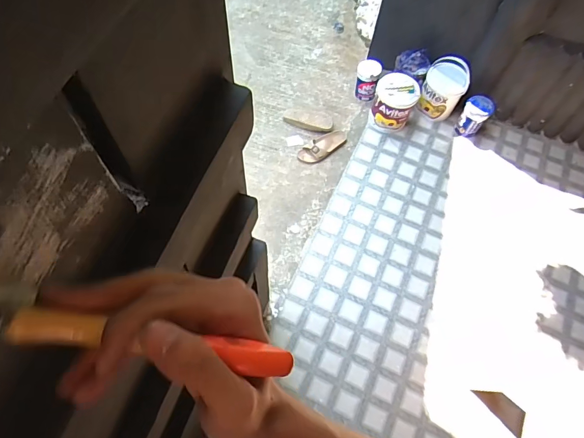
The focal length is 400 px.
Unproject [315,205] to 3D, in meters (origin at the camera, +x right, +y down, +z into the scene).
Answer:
(0.100, -0.058, 1.719)

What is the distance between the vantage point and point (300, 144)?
184.6cm

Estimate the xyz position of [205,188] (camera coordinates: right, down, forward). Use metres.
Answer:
(-0.099, -0.034, 0.451)

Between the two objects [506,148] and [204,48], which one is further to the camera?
[506,148]

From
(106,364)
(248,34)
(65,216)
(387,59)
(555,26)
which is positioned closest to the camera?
(106,364)

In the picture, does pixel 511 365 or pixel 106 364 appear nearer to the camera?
pixel 106 364

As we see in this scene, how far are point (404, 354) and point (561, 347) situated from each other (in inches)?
24.51

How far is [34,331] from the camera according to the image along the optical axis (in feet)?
0.589

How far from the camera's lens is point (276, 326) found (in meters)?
1.472

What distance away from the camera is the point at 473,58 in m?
1.739

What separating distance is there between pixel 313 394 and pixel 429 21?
157.7cm

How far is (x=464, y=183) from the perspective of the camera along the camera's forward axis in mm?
1876

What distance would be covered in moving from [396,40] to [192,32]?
167.0cm

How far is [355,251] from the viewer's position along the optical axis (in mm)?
1620

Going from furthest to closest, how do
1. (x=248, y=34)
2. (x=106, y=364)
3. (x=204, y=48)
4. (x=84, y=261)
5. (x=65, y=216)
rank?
(x=248, y=34)
(x=204, y=48)
(x=84, y=261)
(x=65, y=216)
(x=106, y=364)

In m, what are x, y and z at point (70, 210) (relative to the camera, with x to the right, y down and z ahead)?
(-0.165, -0.007, 0.293)

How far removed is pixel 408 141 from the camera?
188.9 cm

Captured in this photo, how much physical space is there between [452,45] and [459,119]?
329 mm

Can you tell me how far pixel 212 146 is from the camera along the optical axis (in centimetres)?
43.6

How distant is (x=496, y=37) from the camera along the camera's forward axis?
1632mm

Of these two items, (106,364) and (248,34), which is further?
(248,34)

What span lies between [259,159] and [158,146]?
146.8 centimetres

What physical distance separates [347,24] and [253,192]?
129.4cm
